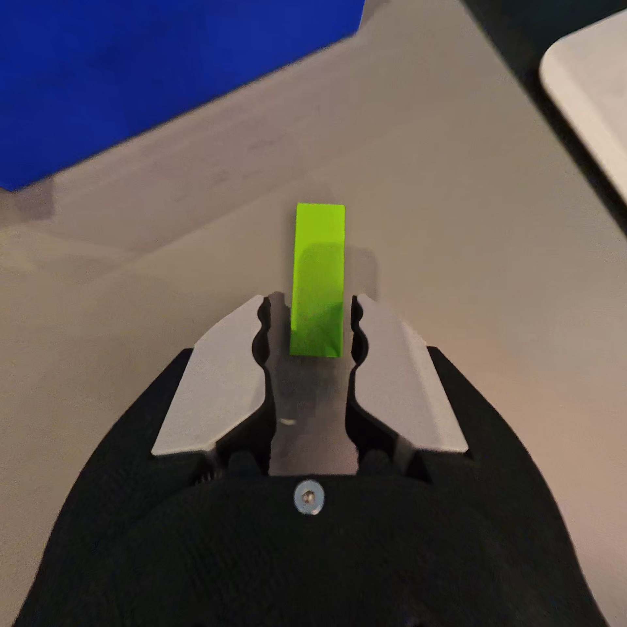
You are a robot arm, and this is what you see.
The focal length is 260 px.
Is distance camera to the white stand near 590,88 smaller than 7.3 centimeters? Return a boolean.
False
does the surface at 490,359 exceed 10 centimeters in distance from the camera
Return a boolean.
True
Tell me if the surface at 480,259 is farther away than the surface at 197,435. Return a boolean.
True
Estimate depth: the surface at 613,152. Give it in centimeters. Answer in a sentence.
The estimated depth of the surface at 613,152 from the camera is 17.2 centimeters.
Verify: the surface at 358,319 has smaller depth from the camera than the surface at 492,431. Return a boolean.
False
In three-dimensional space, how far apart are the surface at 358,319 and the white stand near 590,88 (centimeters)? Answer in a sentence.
Between the surface at 358,319 and the white stand near 590,88, the distance is 24.1 centimeters.
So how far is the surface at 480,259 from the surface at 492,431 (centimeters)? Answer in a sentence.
The distance of the surface at 480,259 from the surface at 492,431 is about 13.5 centimeters.
